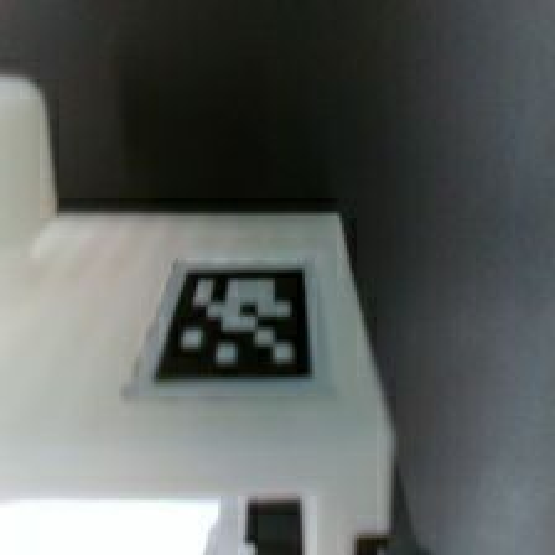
From the lens, the surface at x=471, y=85 is about 75 mm away.
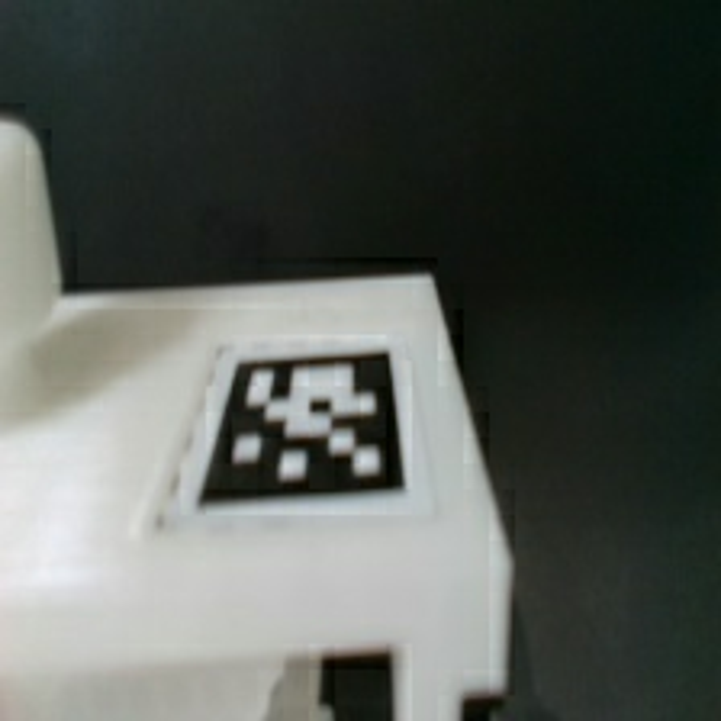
From the lens, the surface at x=69, y=246 is about 96 mm away.
